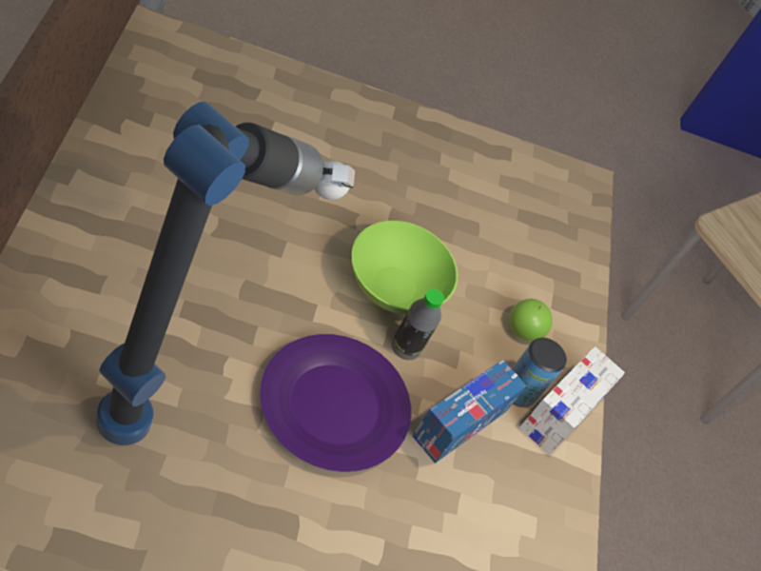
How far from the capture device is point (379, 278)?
177.2cm

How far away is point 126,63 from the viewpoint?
1902 millimetres

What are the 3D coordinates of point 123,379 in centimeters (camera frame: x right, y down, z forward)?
(-34.2, 12.5, 134.6)

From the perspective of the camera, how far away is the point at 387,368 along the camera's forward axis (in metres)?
1.654

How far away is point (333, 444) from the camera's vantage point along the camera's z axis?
155.6 centimetres

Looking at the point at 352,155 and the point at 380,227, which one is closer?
the point at 380,227

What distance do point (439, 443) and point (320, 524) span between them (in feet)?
0.734

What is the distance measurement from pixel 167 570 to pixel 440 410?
46.0 cm

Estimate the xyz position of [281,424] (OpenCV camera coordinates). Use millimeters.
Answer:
(-151, 212, 1541)

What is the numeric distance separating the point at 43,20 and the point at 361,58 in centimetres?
202.3

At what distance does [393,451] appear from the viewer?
1.566m

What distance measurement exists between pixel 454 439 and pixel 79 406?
55.7cm

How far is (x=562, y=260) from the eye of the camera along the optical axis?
1.931m

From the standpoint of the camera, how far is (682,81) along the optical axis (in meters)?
3.864

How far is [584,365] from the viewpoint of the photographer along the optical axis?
1.666 metres

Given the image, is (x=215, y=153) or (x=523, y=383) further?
(x=523, y=383)

